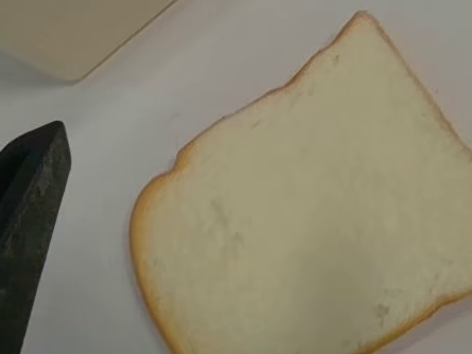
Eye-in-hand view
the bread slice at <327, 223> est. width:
13.1 cm
